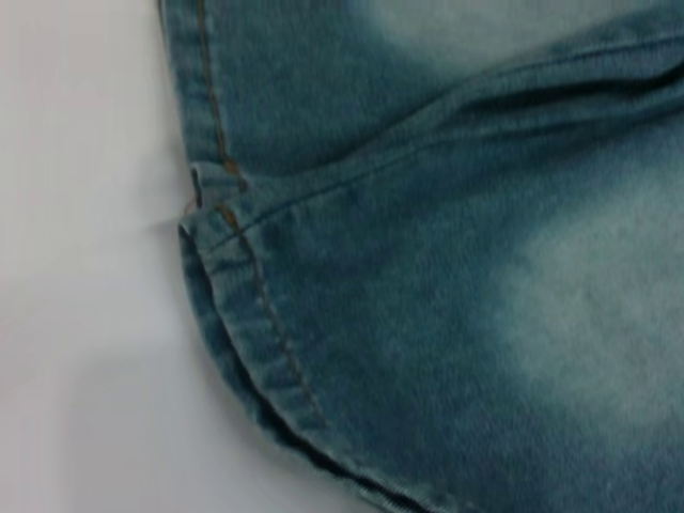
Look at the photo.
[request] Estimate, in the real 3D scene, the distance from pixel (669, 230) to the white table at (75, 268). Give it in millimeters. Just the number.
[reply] 225
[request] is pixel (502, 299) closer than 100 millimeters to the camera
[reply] No.
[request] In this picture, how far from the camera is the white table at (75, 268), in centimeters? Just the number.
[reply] 22.9
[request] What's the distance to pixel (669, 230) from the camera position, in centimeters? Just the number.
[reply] 25.9
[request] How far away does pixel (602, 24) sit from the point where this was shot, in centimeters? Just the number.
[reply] 28.2
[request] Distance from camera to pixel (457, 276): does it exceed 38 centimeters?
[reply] No.
